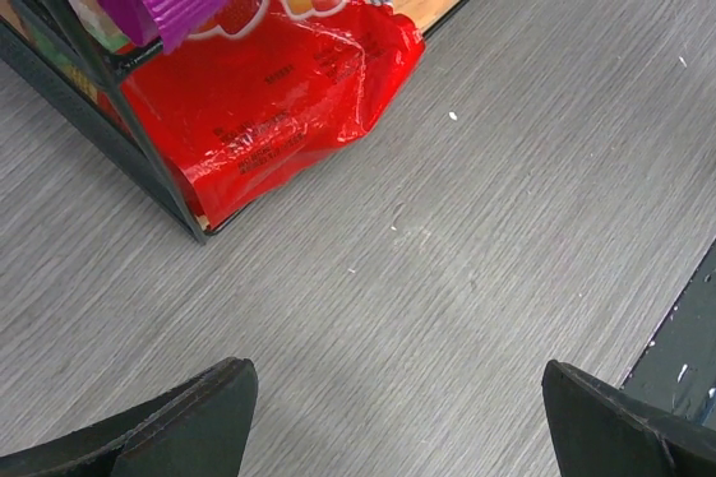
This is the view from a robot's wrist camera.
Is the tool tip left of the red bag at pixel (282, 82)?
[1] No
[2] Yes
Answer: 1
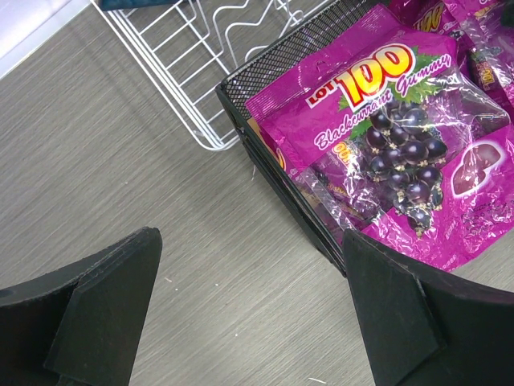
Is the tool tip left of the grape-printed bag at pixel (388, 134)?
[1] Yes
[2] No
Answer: 1
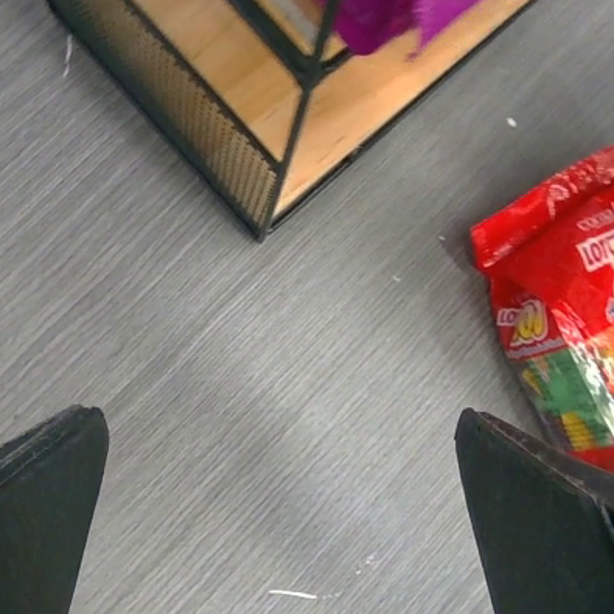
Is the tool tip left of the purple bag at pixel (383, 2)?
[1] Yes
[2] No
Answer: 1
